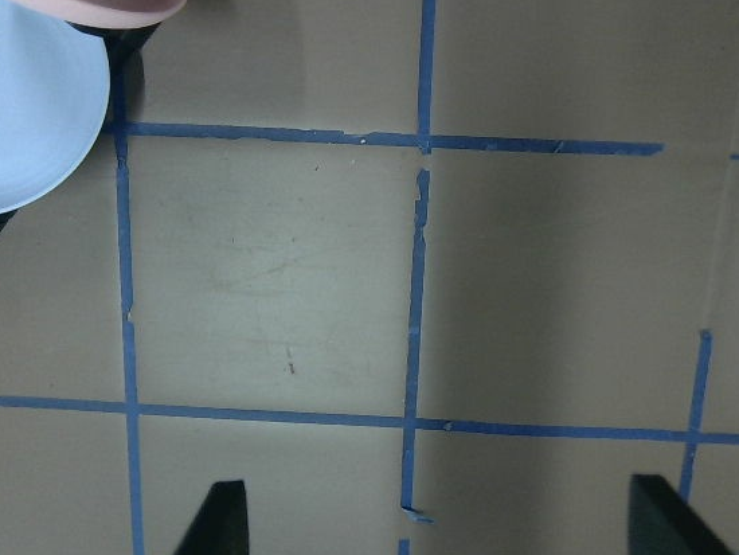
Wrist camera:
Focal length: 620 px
The surface at (66, 74) is it farther from camera than the surface at (243, 395)?
A) No B) Yes
A
From this vantage point, how far off is the surface at (78, 191)?
A) 511 mm B) 998 mm
A
the depth at the surface at (203, 148)?
A) 124 mm B) 197 mm C) 498 mm D) 313 mm
C
Where along the depth axis is the surface at (277, 477), counting from the camera?
A) 4596 mm B) 2275 mm C) 1126 mm D) 557 mm
D
How far from the camera would you say the surface at (469, 489) is?
A) 551 mm B) 269 mm C) 385 mm
A
Please tell me the depth of the surface at (294, 471) as seen from the camera.
A) 1641 mm B) 323 mm C) 555 mm D) 955 mm
C
What is the distance between the surface at (66, 74) and the surface at (277, 477), measured point to point?
A) 561 mm B) 371 mm C) 246 mm D) 163 mm
B
